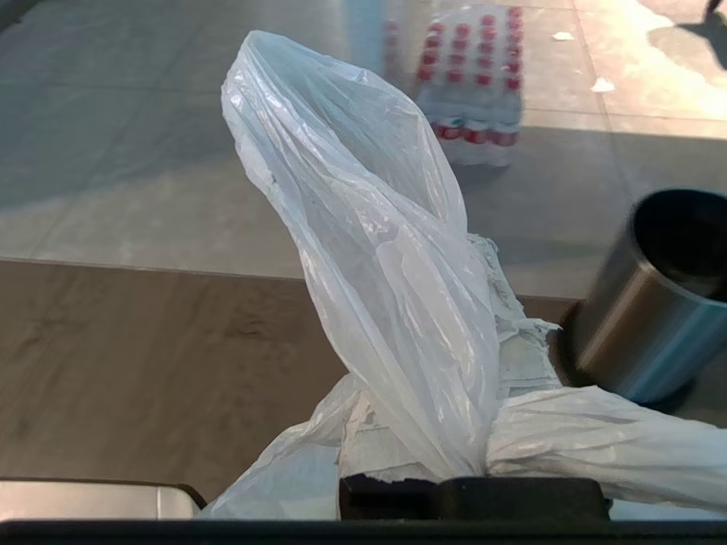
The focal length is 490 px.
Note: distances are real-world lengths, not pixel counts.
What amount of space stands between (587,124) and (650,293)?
2.673 feet

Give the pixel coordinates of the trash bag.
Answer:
(386, 266)

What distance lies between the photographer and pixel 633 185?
3.527 ft

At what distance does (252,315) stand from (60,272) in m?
0.401

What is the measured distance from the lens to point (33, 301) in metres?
0.946

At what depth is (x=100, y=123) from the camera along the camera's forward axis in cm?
131.1

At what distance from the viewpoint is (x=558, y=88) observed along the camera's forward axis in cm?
133.8

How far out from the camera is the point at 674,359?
61.4 centimetres

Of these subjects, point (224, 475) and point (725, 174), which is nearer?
point (224, 475)

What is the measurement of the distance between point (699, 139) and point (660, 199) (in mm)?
753

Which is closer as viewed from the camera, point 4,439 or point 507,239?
point 4,439

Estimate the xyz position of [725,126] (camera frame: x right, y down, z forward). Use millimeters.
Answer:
(954, -387, 1205)

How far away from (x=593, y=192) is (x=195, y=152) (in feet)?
3.100

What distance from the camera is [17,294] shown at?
3.144 ft

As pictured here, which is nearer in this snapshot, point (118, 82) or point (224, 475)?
point (224, 475)

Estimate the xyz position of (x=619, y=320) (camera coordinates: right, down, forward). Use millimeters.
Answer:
(343, 65, 627)

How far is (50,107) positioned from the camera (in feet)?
4.477

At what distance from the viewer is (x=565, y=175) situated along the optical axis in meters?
1.104
